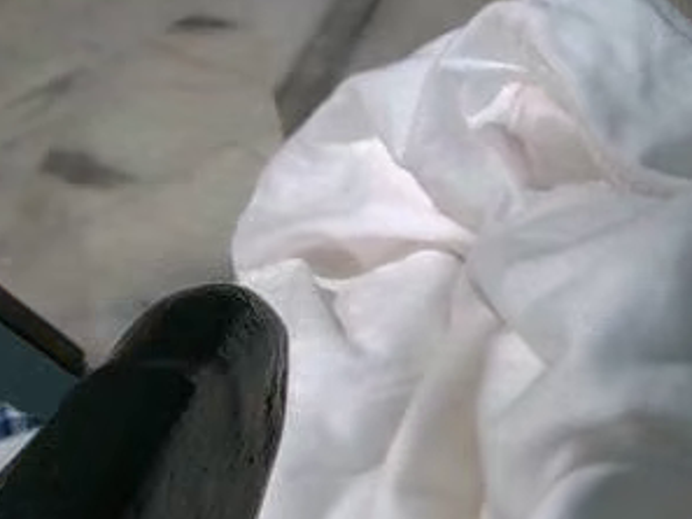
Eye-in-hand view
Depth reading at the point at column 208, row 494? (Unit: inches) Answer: around 3.2 inches
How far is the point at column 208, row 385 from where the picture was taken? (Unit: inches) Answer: around 3.2 inches
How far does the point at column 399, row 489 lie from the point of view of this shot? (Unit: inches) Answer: around 6.1 inches
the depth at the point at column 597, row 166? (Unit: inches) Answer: around 7.0 inches
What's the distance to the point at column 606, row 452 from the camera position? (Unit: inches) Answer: around 4.2 inches
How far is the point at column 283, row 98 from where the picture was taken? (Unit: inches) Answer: around 44.8 inches
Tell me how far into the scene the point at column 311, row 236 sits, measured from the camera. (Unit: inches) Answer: around 9.2 inches
